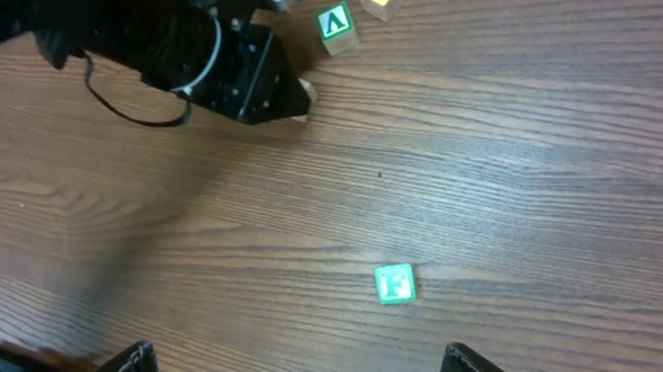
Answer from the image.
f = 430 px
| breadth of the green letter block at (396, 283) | 3 centimetres. |
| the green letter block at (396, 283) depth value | 34 centimetres. |
